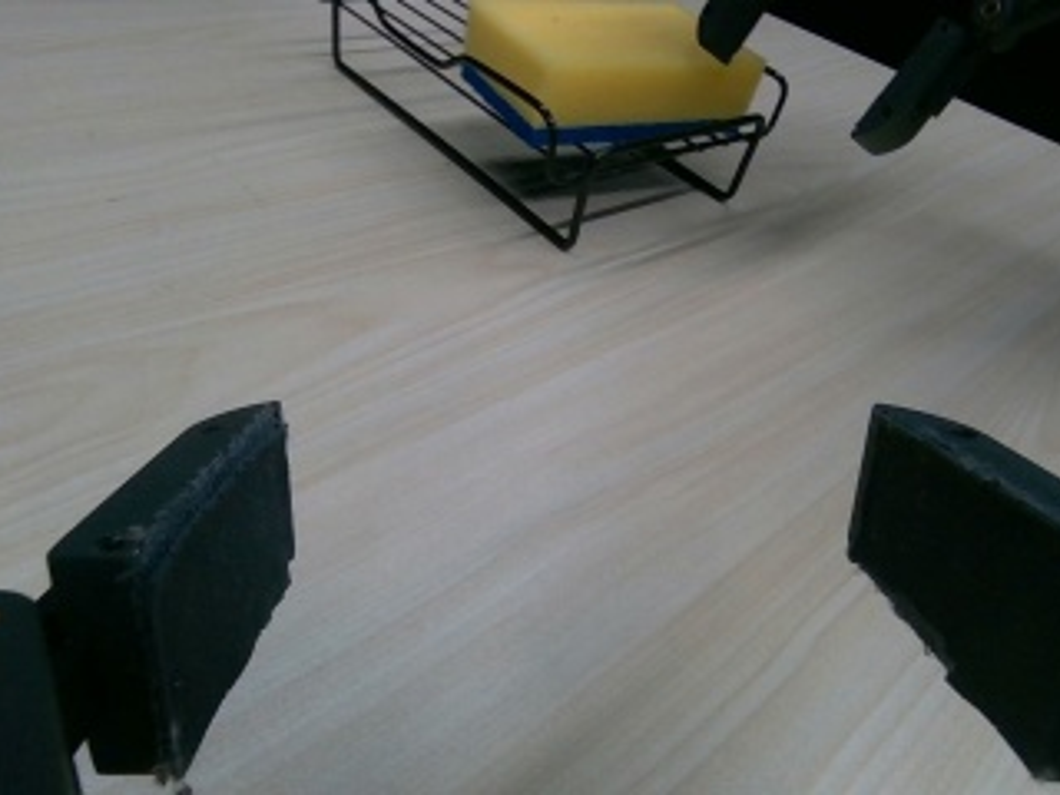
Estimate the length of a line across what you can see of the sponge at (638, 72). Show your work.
Real span ≈ 12.6 cm
Opposite edges: (465, 72), (760, 72)
Apparent span = 760 - 465 = 295 px
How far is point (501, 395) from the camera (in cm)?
22.9
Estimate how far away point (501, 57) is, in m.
0.277
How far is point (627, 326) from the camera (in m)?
0.265
